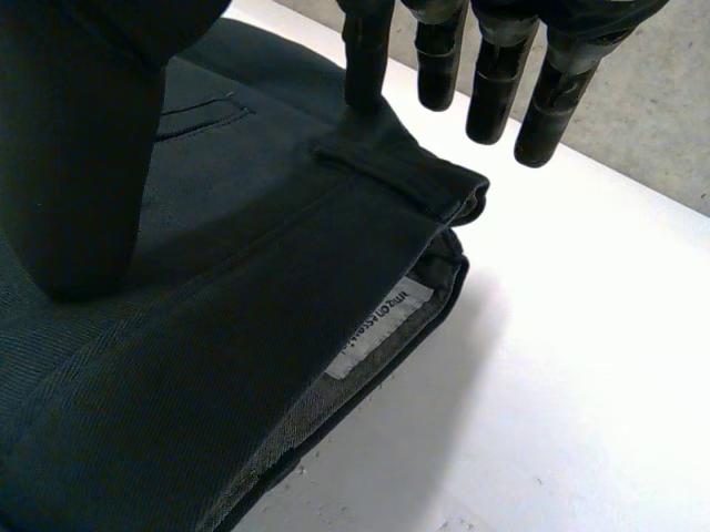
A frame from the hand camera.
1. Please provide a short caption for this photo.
Robotic hand above a dark garment
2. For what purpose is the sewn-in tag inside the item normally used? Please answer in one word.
Labelling
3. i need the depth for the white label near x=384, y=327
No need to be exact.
17cm or so.
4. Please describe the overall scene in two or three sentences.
A dark fabric garment with a waistband and a belt loop lies on a white surface, with a printed label visible inside it. Black robotic fingers extend into view from the top of the image. A speckled grey floor is visible beyond the edge of the surface.
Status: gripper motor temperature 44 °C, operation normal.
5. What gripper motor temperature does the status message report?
The reported gripper motor temperature is 44 °C.
